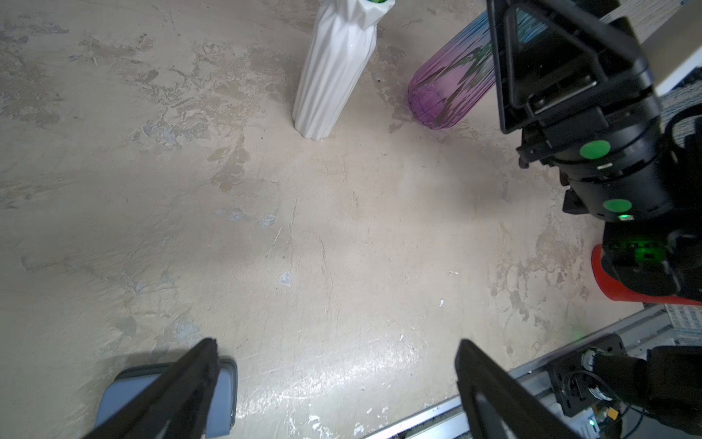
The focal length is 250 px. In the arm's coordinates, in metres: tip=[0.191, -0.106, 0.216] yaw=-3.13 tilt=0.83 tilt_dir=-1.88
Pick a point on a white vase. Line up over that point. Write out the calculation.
White vase: pixel (342, 46)
Going straight down, the gripper lands at: (281, 315)
Offset right in the picture ≈ 0.023 m
Offset up in the picture ≈ 0.217 m
Picture right, in the arm's axes = (cos(yaw), sin(yaw)) = (cos(-3.13), sin(-3.13)) = (-1.000, -0.012)
Picture up, in the arm's axes = (-sin(yaw), cos(yaw)) = (0.012, -1.000)
Move = offset right · picture right + offset up · picture up = 0.023 · (-1.000, -0.012) + 0.217 · (0.012, -1.000) = (-0.020, -0.217) m
Target = tip + move = (0.191, -0.106) + (-0.020, -0.217) = (0.171, -0.323) m
Length of the move = √((-0.020)² + (-0.217)²) = 0.218 m
Lined up before moving (within 0.02 m)? 0.218 ≥ 0.02, so no
